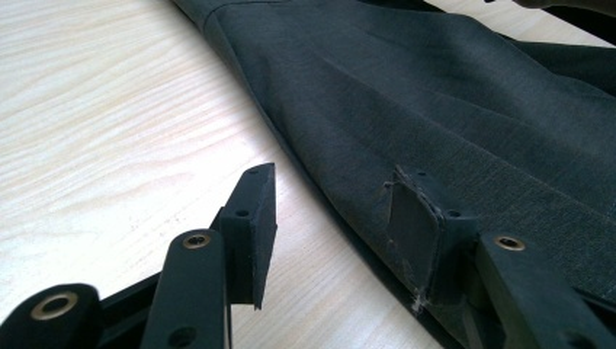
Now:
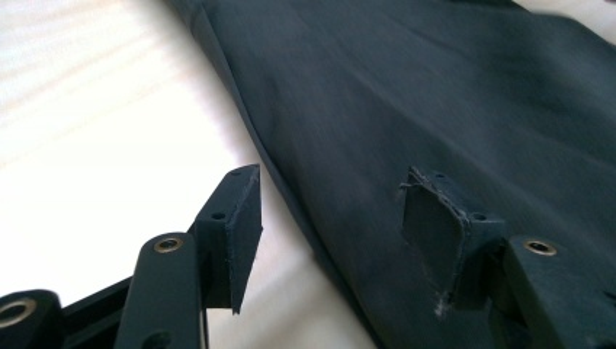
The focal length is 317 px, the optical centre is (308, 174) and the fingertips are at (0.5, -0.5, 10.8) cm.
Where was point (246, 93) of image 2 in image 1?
[248, 72]
